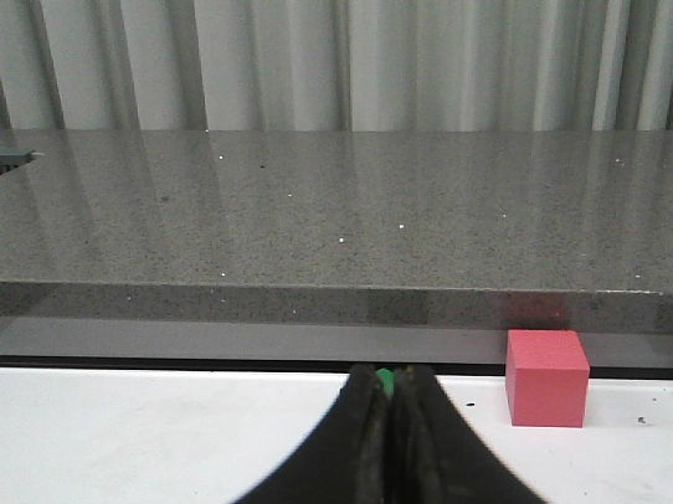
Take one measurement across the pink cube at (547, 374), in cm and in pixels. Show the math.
Physical size ≈ 8.2 cm
Opposite edges: (547, 330), (547, 426)
Size in the image = 426 - 330 = 96 px
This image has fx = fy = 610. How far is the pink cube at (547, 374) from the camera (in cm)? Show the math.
Distance = focal length × physical size / size in the image = 610 × 8.2 / 96 = 52.1 cm
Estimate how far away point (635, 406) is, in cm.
54.5
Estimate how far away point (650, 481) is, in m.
0.47
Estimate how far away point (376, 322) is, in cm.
57.4
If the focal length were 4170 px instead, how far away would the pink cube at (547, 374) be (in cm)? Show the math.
Distance = focal length × physical size / size in the image = 4170 × 8.2 / 96 = 356.2 cm
